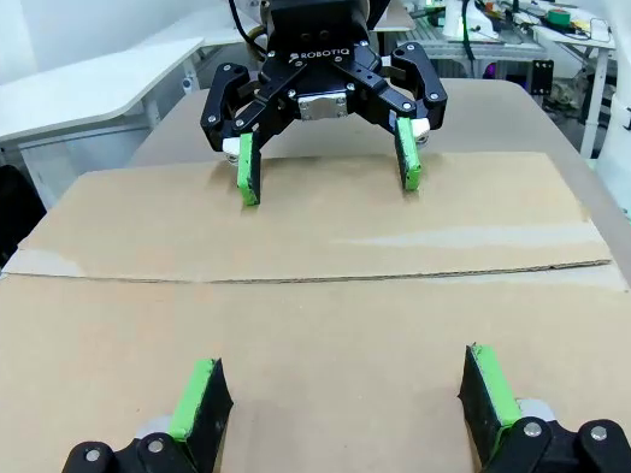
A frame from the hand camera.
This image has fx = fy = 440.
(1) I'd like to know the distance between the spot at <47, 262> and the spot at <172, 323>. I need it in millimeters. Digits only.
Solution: 105
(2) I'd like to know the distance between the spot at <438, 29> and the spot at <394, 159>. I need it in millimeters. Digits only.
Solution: 1527
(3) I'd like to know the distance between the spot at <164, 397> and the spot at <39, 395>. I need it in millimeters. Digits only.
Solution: 62
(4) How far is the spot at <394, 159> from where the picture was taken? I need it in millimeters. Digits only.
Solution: 277
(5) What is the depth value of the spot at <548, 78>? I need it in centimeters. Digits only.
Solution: 138.5
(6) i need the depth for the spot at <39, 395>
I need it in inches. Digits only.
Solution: 6.1
